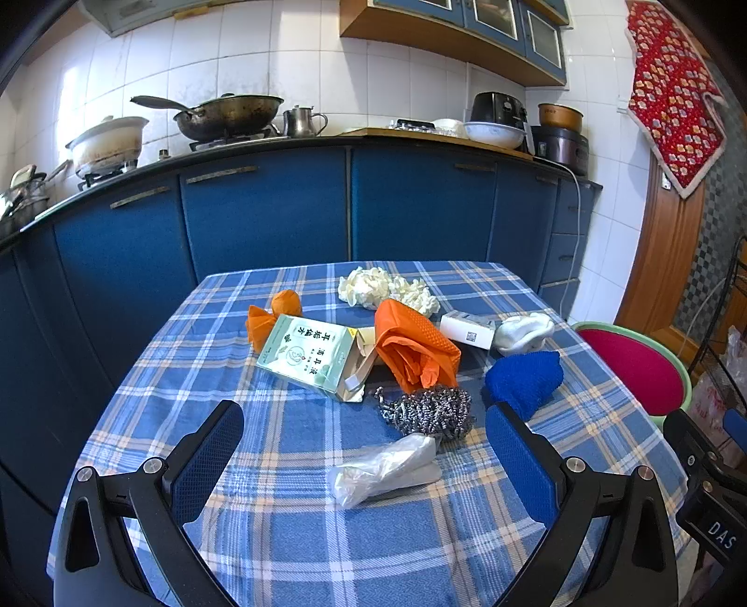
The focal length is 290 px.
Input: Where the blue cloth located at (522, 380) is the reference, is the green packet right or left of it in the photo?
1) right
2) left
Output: 2)
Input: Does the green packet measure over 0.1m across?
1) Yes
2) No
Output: 2)
